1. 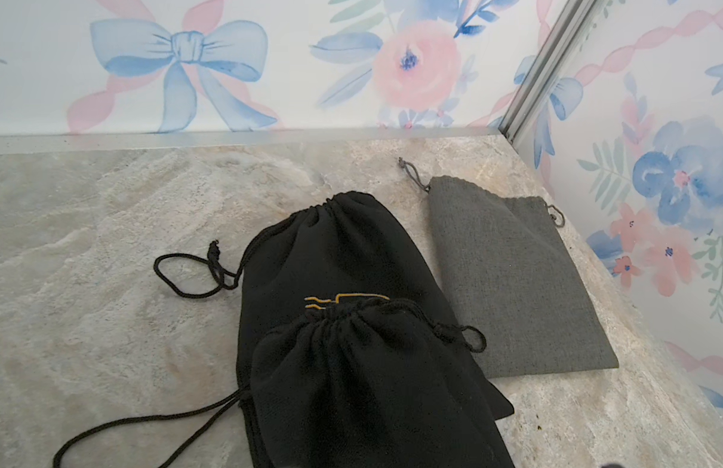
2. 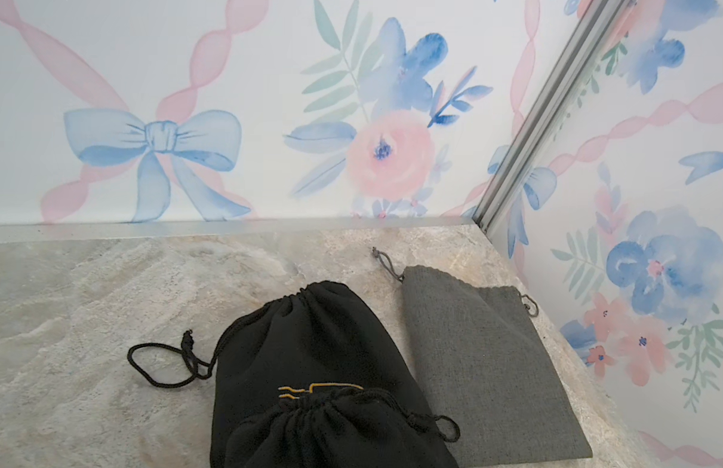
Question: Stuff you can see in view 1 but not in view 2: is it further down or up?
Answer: down

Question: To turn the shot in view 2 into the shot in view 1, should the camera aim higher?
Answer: no

